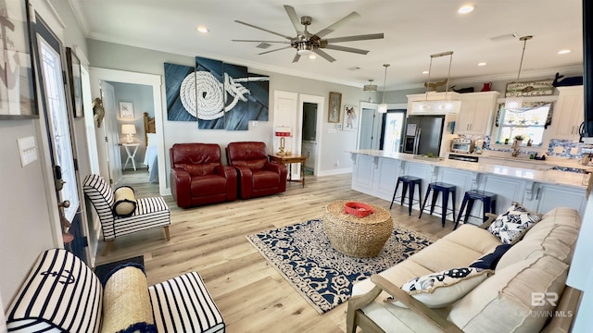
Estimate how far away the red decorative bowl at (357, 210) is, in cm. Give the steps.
Opposite edges: (344, 207), (373, 212)
Actual size: about 32.8 cm
Size in the image = sqrt((373 - 344)^2 + (212 - 207)^2) = 29 px
Focal length: about 240 px
Distance from the camera = focal length * actual size / size in the image = 240 * 32.8 / 29 = 271.4 cm
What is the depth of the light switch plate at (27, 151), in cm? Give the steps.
Opposite edges: (24, 137), (29, 164)
Actual size: about 12.8 cm
Size in the image = sqrt((29 - 24)^2 + (164 - 137)^2) = 27 px
Distance from the camera = focal length * actual size / size in the image = 240 * 12.8 / 27 = 113.8 cm
